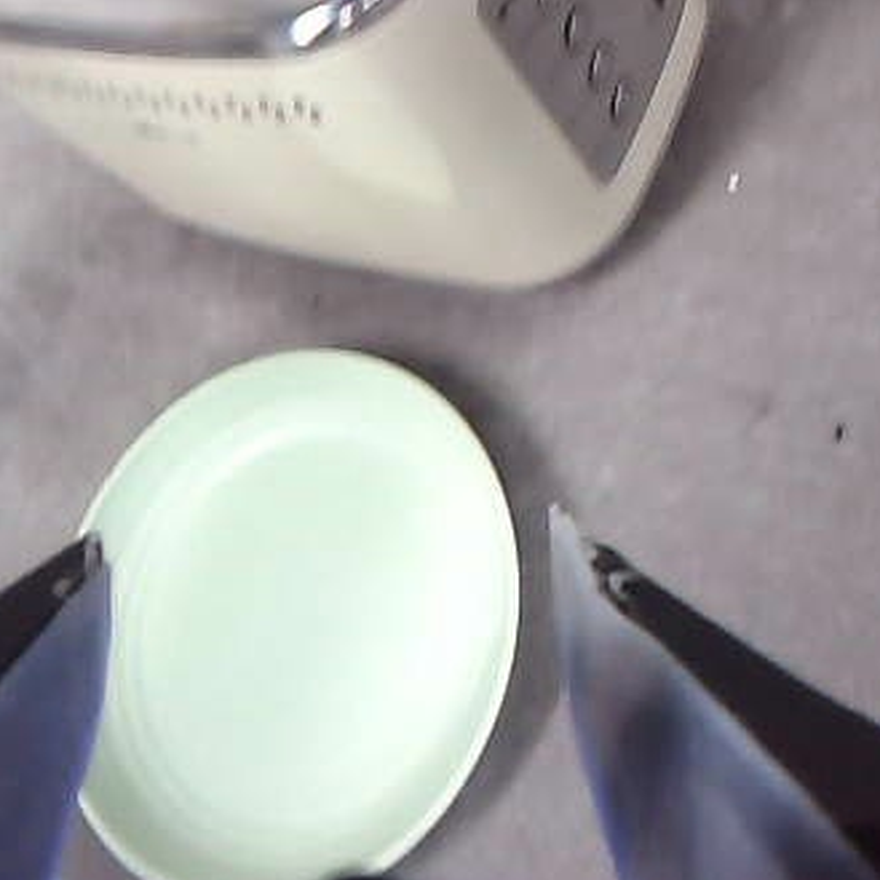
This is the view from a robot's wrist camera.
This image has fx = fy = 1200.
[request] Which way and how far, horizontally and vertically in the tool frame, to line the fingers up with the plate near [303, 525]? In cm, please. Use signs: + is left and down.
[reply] [+1.3, +16.8]
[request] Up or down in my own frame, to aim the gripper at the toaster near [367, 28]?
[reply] up
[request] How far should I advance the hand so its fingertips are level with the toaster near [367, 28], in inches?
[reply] 8.2
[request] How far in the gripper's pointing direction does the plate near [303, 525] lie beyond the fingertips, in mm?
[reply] 296
